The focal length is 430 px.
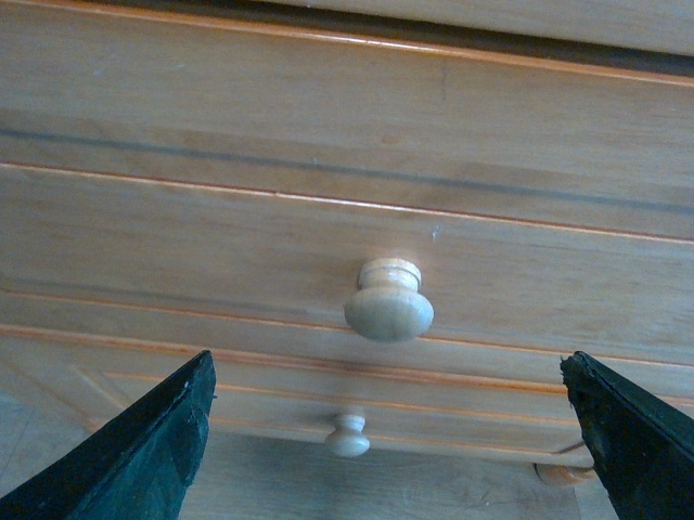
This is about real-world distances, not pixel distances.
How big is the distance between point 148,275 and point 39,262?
36mm

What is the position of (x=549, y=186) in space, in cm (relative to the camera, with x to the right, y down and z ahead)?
(4.7, -1.8, 9.9)

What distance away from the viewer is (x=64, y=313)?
175 millimetres

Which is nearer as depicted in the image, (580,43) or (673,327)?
(580,43)

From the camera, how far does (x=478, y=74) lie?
0.08m

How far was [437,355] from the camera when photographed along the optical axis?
177mm

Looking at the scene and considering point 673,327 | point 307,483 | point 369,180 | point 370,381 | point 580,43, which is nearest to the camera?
point 580,43

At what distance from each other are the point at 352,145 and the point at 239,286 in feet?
0.23

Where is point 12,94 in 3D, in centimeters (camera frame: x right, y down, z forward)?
(-7.1, -3.6, 9.1)

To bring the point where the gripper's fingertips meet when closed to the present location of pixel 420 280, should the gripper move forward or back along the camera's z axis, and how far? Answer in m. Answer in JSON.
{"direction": "forward", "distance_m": 0.029}

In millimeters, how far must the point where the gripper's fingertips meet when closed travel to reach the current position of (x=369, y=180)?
43

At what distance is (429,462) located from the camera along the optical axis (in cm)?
42.1

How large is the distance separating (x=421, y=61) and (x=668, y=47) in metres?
0.04

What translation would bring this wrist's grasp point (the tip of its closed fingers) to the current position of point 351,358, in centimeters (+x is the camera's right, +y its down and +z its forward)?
(-0.6, 1.8, 8.7)

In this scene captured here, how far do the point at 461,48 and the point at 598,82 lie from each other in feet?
0.09

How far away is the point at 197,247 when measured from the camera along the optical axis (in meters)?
0.13

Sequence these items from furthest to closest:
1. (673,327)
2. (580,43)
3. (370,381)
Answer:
1. (370,381)
2. (673,327)
3. (580,43)

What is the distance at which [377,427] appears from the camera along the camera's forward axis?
10.58 inches

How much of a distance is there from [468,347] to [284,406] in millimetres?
130

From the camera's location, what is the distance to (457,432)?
26.6 cm

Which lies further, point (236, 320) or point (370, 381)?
point (370, 381)

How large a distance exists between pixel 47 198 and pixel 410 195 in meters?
0.10

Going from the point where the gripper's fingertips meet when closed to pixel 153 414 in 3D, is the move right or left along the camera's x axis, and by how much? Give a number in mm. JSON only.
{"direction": "left", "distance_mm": 42}

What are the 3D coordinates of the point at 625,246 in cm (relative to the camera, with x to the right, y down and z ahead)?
(7.4, -0.5, 11.3)

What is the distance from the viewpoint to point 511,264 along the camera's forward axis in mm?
124

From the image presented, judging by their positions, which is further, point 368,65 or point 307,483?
point 307,483

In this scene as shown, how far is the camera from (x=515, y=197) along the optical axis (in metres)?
0.10
